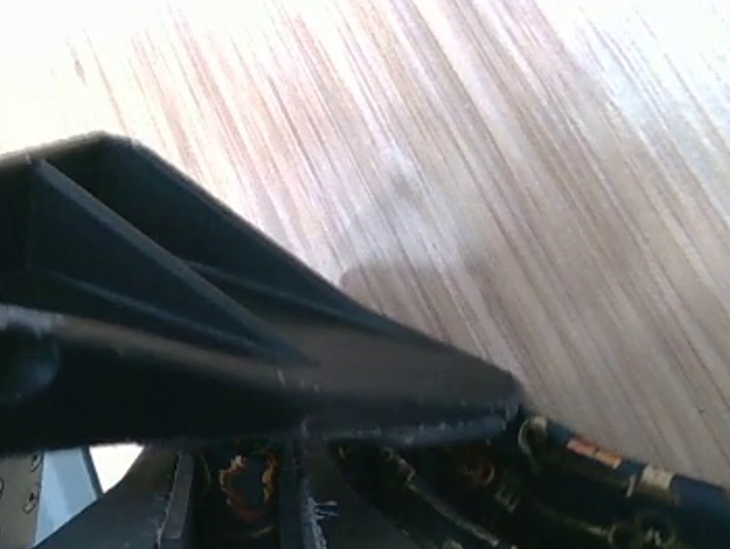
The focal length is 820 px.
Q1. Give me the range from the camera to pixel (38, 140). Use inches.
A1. about 11.9 inches

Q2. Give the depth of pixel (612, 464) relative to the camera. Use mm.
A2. about 117 millimeters

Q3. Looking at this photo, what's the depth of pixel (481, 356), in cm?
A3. about 13.9 centimeters

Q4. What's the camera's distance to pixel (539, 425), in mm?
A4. about 126 millimeters

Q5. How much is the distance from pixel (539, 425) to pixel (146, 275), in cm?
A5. about 6.3 centimeters

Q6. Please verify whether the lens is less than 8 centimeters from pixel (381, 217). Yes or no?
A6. no

